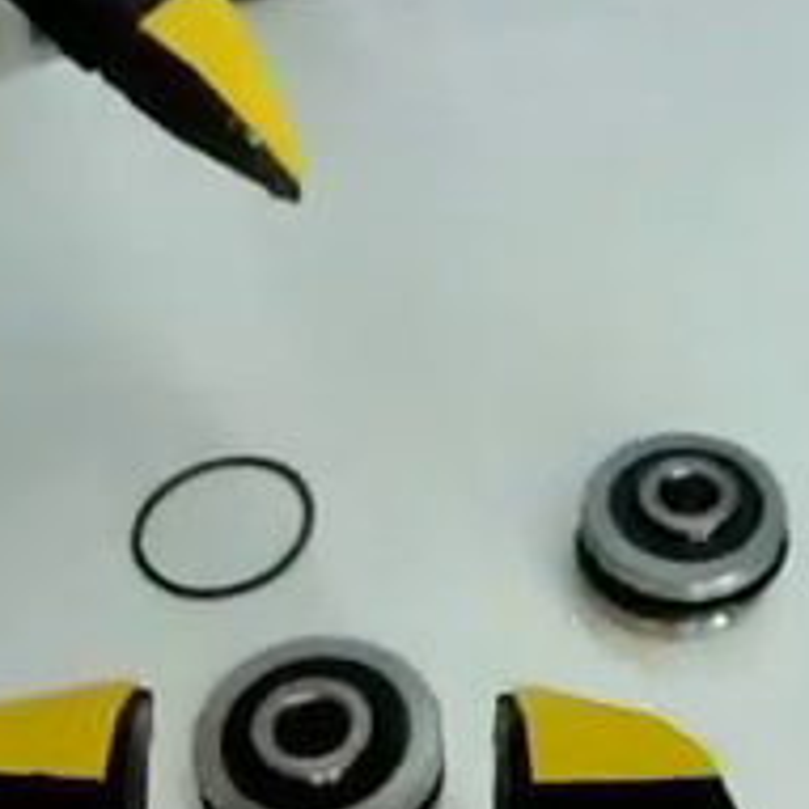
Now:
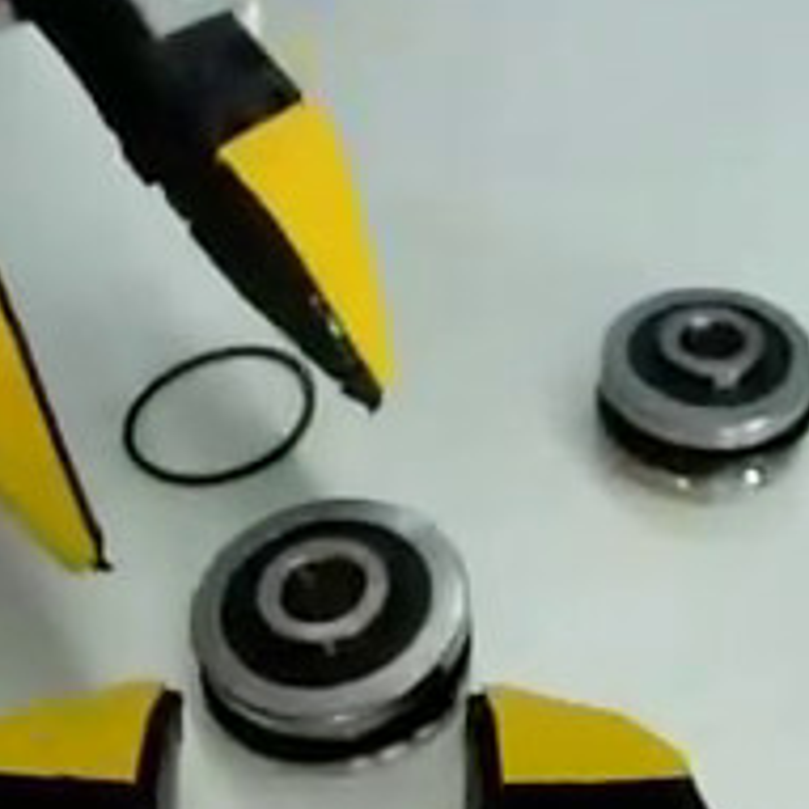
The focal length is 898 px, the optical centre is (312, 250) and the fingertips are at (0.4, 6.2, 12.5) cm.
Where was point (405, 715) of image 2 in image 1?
out of view
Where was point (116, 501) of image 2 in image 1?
[123, 608]
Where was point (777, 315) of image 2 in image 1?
[752, 464]
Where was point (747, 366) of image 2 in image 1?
[721, 520]
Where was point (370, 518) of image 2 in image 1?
[357, 657]
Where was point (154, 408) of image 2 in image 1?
[160, 515]
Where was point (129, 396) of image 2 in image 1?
[137, 502]
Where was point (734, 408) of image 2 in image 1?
[706, 563]
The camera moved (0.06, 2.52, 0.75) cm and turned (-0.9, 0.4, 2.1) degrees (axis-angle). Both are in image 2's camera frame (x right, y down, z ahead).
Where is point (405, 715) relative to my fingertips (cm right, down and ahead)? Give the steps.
Same point in image 1: out of view, so can't triangulate
Depth by eye ≈ 11.2 cm
Right of the camera ≈ 1.3 cm
Down from the camera ≈ 6.4 cm
Offset = (right, down, depth) − fingertips = (1.3, 6.4, 11.2) − (0.4, 6.2, 12.5) = (0.9, 0.2, -1.3) cm
If I closed now, would that point be between the fingertips? yes
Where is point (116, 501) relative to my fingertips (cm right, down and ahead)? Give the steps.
Same point in image 1: (123, 608)
Lens distortion: too large to triangulate
Depth by eye ≈ 17.5 cm
Right of the camera ≈ -4.0 cm
Down from the camera ≈ 5.1 cm
Offset = (right, down, depth) − fingertips = (-4.0, 5.1, 17.5) − (0.4, 6.2, 12.5) = (-4.4, -1.1, 5.0) cm
If I closed now, would that point be between the fingertips? no
